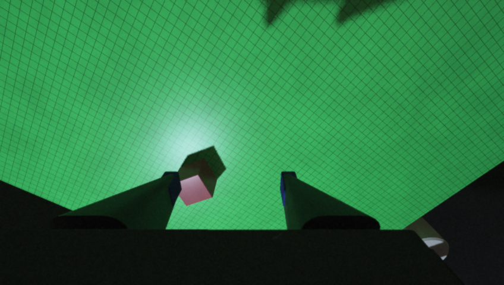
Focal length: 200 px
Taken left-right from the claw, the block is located 6 centimeters to the left.
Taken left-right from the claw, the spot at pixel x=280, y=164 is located 5 centimeters to the right.
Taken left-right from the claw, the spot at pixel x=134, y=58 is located 13 centimeters to the left.
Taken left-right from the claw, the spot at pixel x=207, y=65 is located 4 centimeters to the left.
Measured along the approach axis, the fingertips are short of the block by 12 centimeters.
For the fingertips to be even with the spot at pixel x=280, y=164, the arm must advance 16 centimeters.
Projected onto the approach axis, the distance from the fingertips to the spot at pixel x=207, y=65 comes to 16 centimeters.
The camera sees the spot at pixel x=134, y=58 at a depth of 24 centimeters.
